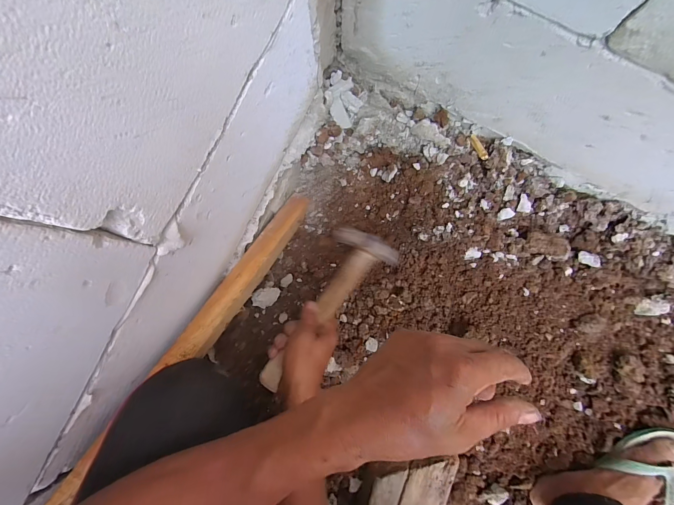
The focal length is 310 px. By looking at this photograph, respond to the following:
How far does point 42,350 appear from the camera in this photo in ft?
0.74

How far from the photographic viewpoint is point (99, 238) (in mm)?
230

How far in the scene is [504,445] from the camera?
51.4 cm

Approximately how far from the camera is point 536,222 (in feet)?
1.74

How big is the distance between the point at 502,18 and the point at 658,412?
0.68 metres

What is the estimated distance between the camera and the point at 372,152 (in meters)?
0.57

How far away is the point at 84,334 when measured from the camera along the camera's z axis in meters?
0.26

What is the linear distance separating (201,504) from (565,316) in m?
0.58

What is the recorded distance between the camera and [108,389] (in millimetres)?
328

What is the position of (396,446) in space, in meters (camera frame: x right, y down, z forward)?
(0.041, 0.132, 0.209)

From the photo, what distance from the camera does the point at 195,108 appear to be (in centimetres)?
25.8

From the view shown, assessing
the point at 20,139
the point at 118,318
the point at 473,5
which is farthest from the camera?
the point at 473,5

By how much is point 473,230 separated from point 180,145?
0.45 meters

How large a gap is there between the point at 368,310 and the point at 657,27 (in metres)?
0.46

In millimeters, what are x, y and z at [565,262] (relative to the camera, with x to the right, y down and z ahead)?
(393, 18, 530)

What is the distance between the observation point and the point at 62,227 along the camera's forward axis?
0.648 ft

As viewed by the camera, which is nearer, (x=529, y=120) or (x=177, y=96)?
(x=177, y=96)

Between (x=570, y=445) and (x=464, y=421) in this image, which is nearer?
(x=464, y=421)

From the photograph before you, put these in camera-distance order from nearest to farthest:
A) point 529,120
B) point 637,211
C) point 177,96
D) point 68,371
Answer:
point 177,96 < point 68,371 < point 529,120 < point 637,211

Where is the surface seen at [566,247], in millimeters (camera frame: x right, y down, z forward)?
(393, -8, 526)

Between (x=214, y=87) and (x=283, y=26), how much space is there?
123mm

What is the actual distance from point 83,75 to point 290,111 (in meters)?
0.32

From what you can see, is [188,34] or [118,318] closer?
[188,34]
